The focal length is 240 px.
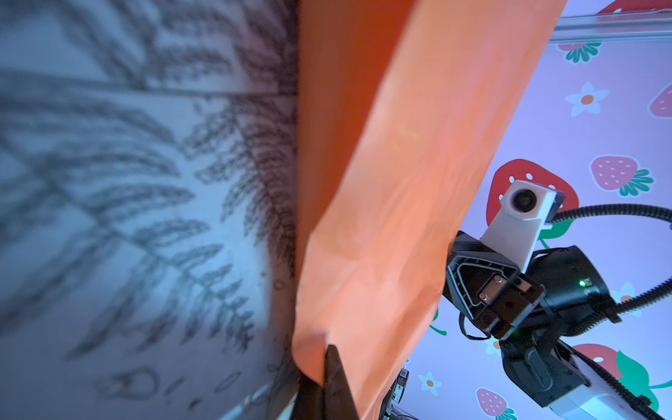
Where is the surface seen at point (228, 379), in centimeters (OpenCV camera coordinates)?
(-2.5, 3.7, 5.3)

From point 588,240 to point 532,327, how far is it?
0.394 meters

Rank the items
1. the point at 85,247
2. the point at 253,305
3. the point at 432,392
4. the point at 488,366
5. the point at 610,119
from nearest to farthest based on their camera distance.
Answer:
the point at 85,247
the point at 253,305
the point at 610,119
the point at 488,366
the point at 432,392

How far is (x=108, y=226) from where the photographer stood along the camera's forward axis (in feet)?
0.090

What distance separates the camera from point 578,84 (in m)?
0.550

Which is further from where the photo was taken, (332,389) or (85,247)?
(332,389)

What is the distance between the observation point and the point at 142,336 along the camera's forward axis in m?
0.034

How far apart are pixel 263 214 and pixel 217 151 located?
0.016 meters

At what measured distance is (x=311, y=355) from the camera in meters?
0.078

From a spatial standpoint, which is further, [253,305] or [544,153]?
[544,153]

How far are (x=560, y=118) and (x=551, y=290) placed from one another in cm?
47.0

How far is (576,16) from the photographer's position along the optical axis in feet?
1.721

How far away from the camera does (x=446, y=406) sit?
678 millimetres

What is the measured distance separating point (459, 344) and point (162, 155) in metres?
0.806

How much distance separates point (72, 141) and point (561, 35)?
0.799m

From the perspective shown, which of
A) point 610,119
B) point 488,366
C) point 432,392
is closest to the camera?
point 610,119

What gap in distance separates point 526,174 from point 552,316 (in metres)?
0.411

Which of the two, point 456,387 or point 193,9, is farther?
point 456,387

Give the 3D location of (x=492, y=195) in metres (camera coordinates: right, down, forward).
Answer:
(0.388, -0.033, 0.621)

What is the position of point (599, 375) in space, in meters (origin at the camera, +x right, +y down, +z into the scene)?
(0.329, 0.193, 0.310)

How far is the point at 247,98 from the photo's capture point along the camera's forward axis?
4.0 cm

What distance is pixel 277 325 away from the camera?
0.066 m

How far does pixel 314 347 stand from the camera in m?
0.080
